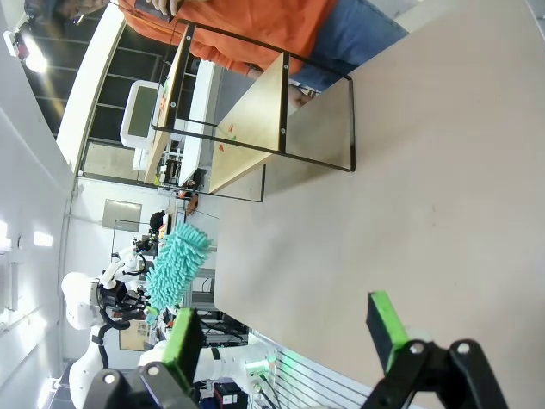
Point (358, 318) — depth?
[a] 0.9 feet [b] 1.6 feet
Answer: [b] 1.6 feet
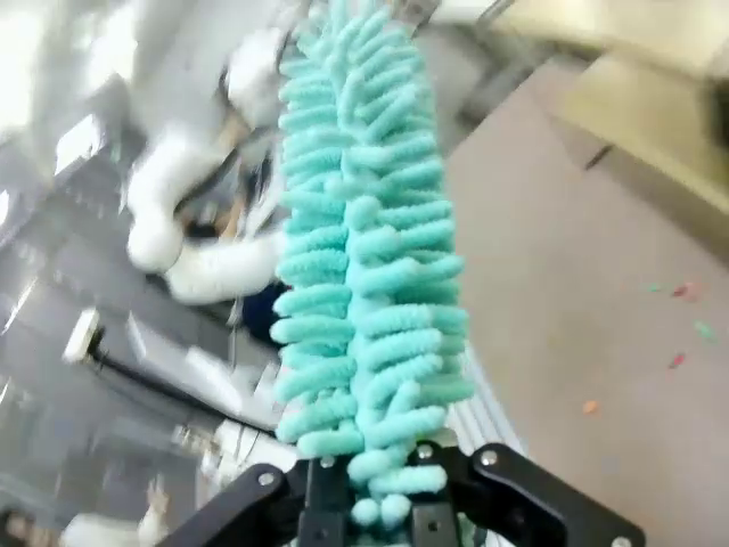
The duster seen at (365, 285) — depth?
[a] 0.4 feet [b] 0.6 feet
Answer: [a] 0.4 feet
